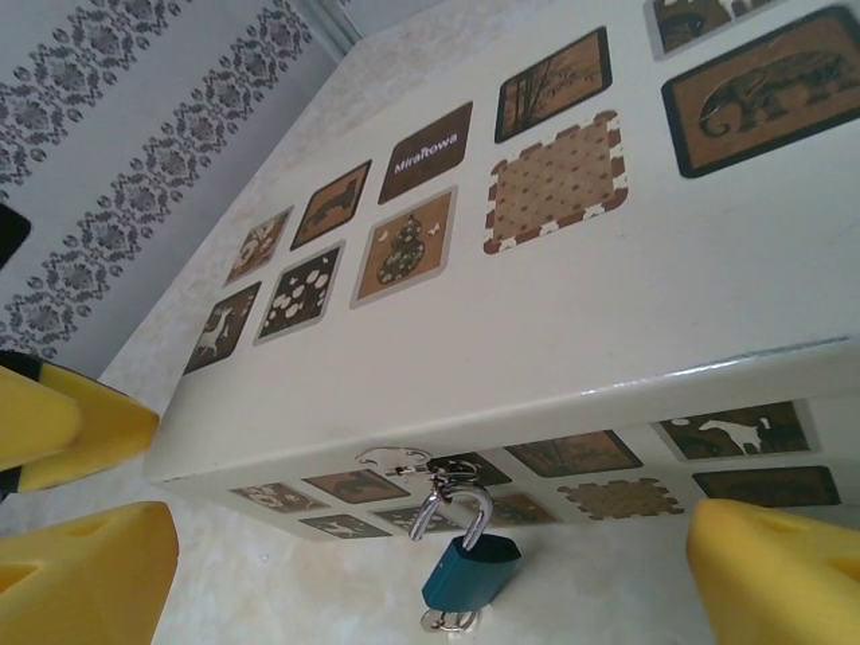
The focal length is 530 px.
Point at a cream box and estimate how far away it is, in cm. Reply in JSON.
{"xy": [565, 297], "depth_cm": 11.6}
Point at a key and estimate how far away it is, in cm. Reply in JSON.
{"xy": [450, 622], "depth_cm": 18.2}
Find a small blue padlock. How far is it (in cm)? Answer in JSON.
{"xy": [470, 574], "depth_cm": 16.2}
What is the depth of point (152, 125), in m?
0.645
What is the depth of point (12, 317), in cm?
58.3
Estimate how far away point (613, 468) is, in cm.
13.3
